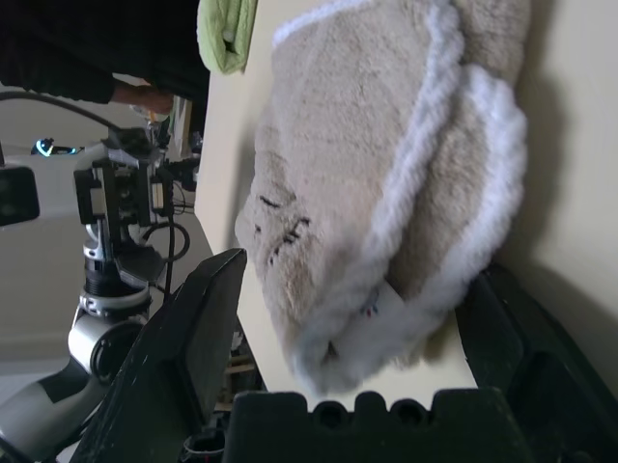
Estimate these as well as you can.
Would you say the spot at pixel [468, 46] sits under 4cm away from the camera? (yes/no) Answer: no
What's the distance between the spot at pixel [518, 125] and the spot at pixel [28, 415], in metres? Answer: 0.482m
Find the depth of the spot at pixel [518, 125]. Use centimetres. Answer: 9.8cm
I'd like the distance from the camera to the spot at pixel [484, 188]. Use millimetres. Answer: 102mm
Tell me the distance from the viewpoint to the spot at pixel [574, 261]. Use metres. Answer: 0.099m
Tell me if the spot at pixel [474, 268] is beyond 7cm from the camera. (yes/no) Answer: yes
